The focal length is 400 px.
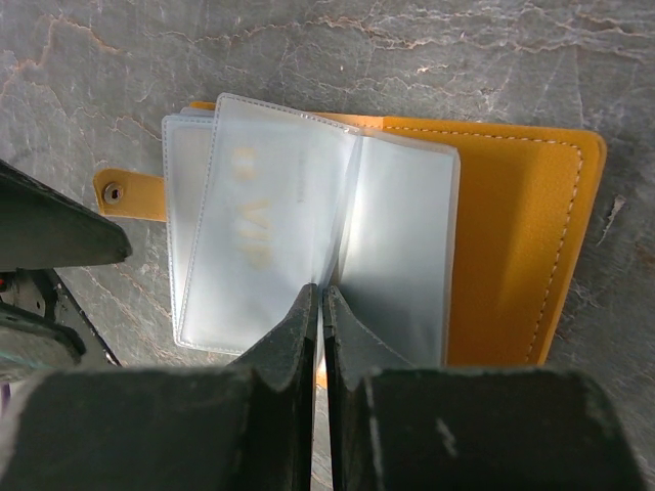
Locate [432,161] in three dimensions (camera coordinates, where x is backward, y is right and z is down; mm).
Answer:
(-106, 28, -23)

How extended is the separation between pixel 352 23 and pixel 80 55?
189 millimetres

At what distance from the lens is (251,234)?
0.15m

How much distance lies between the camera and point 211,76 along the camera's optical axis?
174 mm

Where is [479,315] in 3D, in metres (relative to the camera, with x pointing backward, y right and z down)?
(-0.115, 0.044, 0.020)

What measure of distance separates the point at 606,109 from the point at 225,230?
12.3cm

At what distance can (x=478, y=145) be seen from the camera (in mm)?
106

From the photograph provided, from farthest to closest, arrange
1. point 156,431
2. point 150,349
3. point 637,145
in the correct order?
point 150,349 → point 637,145 → point 156,431

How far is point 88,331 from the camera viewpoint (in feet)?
0.95

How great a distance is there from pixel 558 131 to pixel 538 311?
1.82 inches

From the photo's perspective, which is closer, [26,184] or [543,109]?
[543,109]

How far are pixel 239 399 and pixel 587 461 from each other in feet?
0.09

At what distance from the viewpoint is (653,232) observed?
3.77 inches

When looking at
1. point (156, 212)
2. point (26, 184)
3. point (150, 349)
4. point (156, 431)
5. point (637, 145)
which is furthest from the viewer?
point (150, 349)

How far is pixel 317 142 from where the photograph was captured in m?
0.13

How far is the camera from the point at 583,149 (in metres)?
0.09

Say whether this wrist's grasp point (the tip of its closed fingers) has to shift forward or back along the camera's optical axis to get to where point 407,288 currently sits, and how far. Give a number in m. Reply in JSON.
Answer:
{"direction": "back", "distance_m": 0.032}

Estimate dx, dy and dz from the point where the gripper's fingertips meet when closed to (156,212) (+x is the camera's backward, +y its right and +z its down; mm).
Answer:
(-26, -72, -33)

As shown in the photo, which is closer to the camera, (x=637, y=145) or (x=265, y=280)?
(x=637, y=145)

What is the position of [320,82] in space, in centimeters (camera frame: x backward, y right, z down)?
(-14.3, -0.2, -5.9)

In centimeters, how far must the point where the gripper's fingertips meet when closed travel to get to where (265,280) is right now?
2.2

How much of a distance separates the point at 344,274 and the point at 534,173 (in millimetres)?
65

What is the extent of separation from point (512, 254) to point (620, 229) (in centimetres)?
2.6

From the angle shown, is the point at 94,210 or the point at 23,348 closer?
the point at 23,348

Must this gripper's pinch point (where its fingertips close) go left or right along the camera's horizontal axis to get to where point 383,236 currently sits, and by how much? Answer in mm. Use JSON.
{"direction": "right", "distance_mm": 19}

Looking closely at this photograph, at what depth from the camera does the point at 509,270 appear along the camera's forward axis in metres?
0.11

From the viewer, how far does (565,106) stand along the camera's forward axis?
102mm
